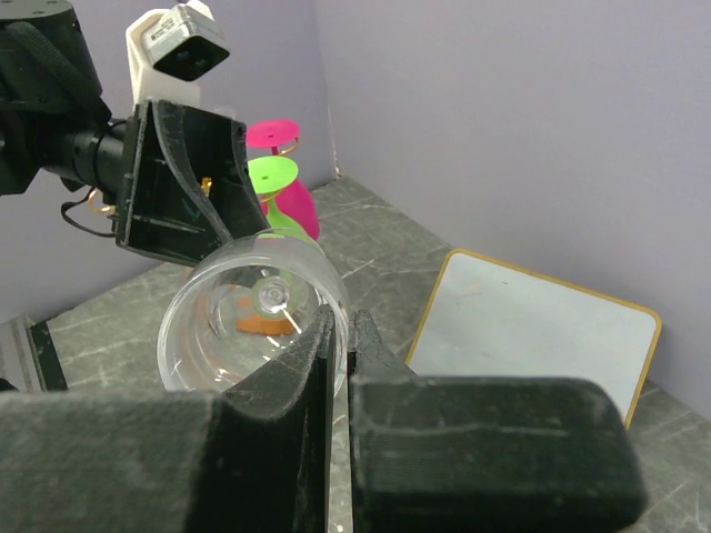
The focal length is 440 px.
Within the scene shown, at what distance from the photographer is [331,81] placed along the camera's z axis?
3.082 feet

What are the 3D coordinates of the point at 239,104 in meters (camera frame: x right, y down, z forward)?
(-0.246, -0.313, 0.859)

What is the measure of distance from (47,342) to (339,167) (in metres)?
0.715

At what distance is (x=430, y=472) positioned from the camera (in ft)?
0.101

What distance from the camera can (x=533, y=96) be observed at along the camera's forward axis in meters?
0.581

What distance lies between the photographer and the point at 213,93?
2.681 feet

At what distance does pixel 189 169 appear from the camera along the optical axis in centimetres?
28.9

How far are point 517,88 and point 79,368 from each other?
81.5 cm

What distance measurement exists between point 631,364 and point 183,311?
0.589 meters

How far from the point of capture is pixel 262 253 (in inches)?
6.97

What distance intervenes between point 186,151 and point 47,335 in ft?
2.301

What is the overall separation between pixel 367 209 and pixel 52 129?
71.5 centimetres

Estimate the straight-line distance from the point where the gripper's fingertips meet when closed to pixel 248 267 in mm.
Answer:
55

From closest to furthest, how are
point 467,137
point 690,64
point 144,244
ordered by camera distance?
point 144,244, point 690,64, point 467,137

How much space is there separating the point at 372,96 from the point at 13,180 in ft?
2.164

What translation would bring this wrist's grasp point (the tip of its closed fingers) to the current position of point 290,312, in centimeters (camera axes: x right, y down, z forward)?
(-2.8, 0.4, 3.4)

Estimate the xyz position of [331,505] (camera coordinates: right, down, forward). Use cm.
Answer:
(-0.6, 4.3, 7.7)

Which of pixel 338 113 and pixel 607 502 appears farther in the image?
pixel 338 113

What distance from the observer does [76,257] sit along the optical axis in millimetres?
815

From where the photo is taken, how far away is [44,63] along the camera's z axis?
0.283 meters

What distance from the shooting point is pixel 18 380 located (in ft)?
2.330

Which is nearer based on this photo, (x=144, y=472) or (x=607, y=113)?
(x=144, y=472)

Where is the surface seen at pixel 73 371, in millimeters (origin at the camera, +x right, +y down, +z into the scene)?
(-484, 181, 722)

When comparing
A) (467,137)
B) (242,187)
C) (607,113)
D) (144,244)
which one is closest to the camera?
(144,244)

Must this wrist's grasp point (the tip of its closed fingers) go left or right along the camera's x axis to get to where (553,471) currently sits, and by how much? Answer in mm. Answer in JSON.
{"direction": "right", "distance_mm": 17}

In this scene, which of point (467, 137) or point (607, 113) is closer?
point (607, 113)

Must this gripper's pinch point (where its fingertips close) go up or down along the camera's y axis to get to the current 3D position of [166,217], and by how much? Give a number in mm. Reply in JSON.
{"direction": "up", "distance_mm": 48}
